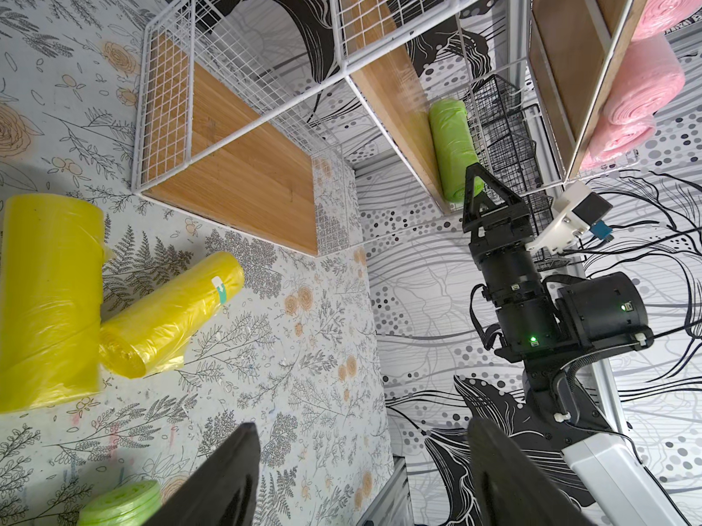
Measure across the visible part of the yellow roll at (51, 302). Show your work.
True span ≈ 12.8 cm
Endpoints: (42, 405), (61, 196)
Span in the image = sqrt((61 - 42)^2 + (405 - 196)^2) = 210 px
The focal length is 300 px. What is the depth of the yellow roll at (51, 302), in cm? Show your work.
Depth = focal length * true span / span in the image = 300 * 12.8 / 210 = 18.3 cm
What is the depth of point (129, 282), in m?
0.27
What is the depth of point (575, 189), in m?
0.33
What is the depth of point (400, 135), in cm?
26.6
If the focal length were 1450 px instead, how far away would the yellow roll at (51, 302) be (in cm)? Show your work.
Depth = focal length * true span / span in the image = 1450 * 12.8 / 210 = 88.4 cm
